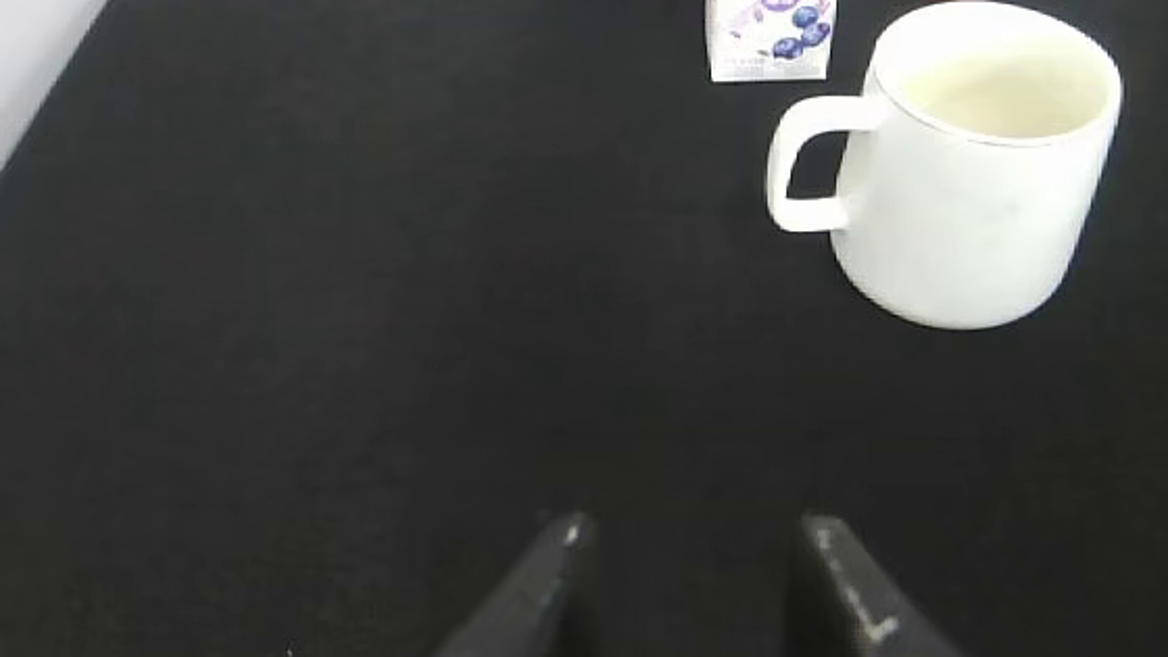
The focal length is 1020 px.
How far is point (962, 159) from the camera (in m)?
0.320
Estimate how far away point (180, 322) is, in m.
0.371
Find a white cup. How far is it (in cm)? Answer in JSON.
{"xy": [952, 228], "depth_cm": 34.0}
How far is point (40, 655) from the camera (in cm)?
28.8
